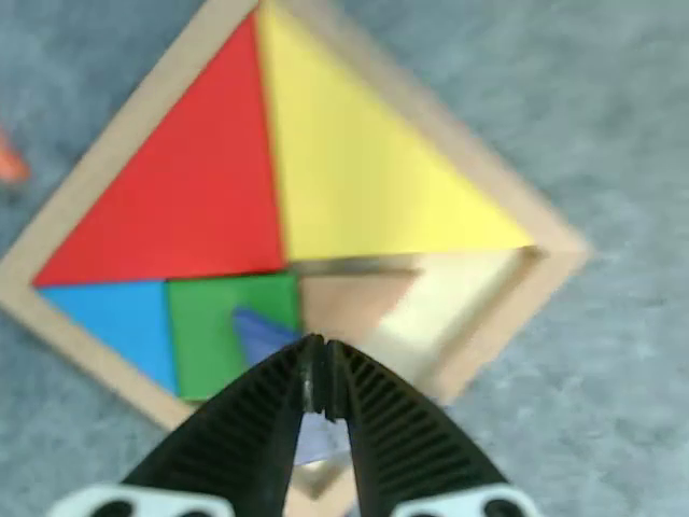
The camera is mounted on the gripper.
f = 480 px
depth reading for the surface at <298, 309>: 13.5 centimeters.
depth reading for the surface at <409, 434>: 9.2 centimeters.
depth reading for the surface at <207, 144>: 12.6 centimeters.
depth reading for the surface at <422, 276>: 13.8 centimeters.
